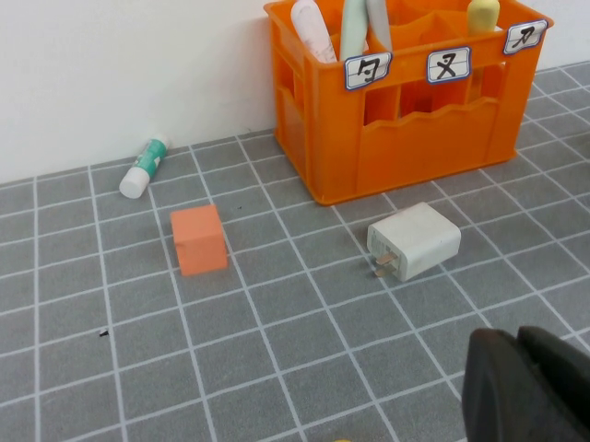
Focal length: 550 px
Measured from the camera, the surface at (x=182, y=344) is 0.379 m away.
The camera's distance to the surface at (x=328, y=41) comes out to 0.436 m.
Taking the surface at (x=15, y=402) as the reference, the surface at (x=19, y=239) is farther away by 0.123 m.
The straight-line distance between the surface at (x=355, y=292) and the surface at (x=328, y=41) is 0.196 m.
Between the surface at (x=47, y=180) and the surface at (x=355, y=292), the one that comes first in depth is the surface at (x=355, y=292).
